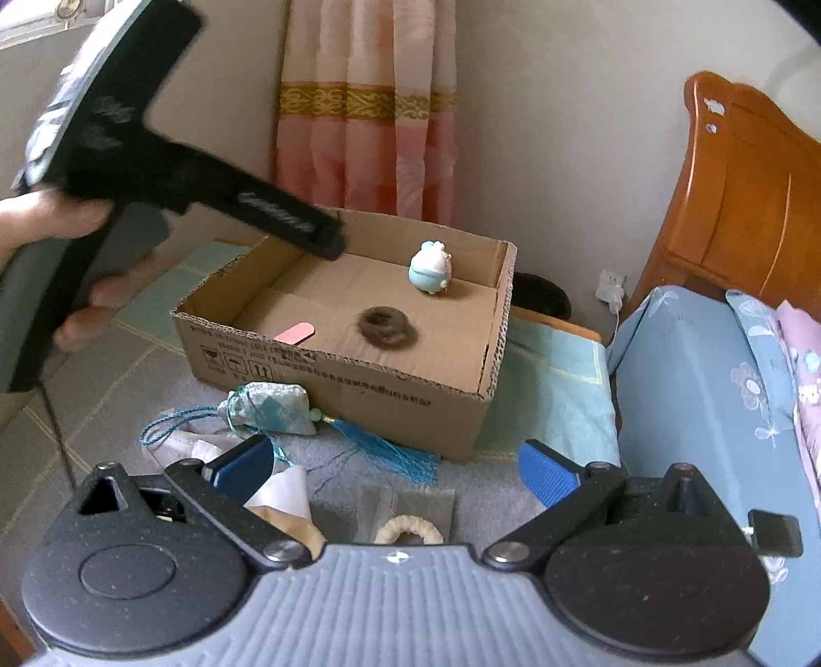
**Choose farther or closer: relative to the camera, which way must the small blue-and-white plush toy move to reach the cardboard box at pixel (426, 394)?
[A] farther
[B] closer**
B

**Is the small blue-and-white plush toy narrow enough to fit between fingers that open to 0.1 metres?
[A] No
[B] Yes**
B

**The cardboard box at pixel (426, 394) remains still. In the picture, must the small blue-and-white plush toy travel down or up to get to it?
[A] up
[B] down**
B

